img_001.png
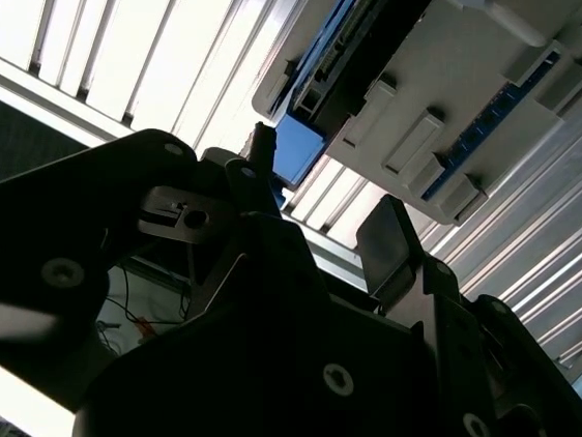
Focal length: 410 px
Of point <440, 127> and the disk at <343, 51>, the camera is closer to the disk at <343, 51>.
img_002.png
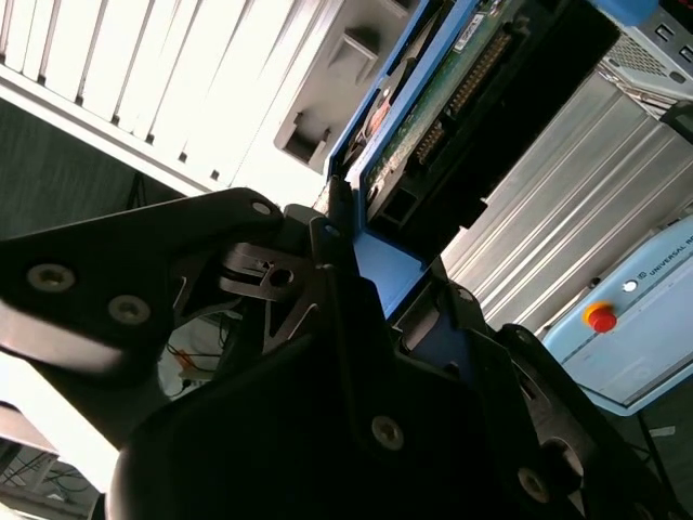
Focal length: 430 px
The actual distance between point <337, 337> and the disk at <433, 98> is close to 8.2 cm.
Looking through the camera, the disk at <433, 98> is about 12.6 cm away.
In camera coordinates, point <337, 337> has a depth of 8.0 cm.
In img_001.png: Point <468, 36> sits 28.1 cm from the camera.
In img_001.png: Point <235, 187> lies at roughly 10.8 cm from the camera.
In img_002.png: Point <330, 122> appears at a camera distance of 44.9 cm.
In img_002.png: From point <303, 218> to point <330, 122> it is 35.0 cm.
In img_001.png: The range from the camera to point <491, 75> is 29.4 cm.
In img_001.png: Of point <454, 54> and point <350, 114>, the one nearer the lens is point <350, 114>.
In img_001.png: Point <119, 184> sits 8.9 cm from the camera.
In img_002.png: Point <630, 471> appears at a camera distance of 9.1 cm.
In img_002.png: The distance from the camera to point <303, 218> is 12.3 cm.
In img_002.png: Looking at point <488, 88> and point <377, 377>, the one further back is point <488, 88>.
